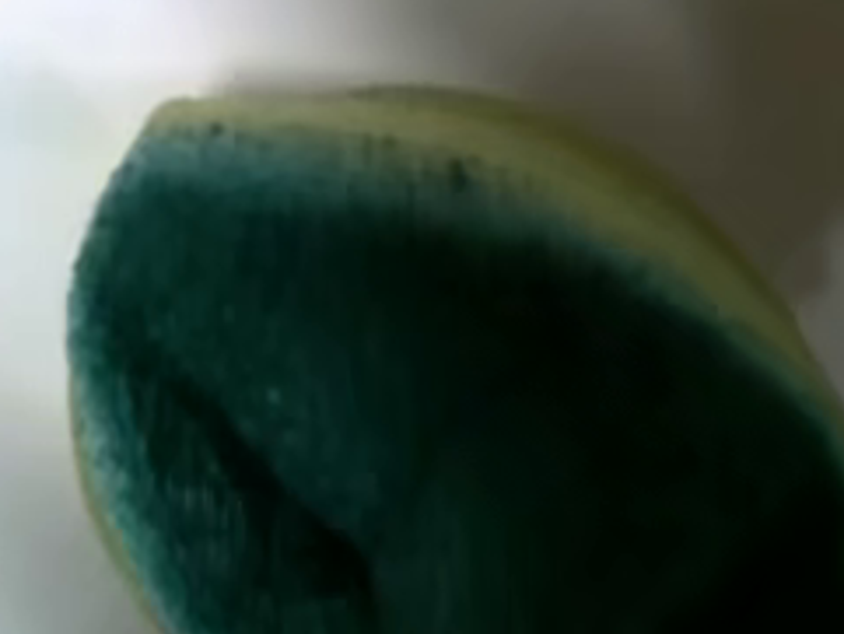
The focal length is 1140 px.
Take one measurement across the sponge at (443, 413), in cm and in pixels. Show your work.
Physical size ≈ 6.6 cm
Edge pixels: (94, 509), (790, 319)
Apparent size = √((790 − 94)² + (509 − 319)²) = 721 px
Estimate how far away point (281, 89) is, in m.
0.09
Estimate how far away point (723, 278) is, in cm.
10.7
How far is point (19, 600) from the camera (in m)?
0.10
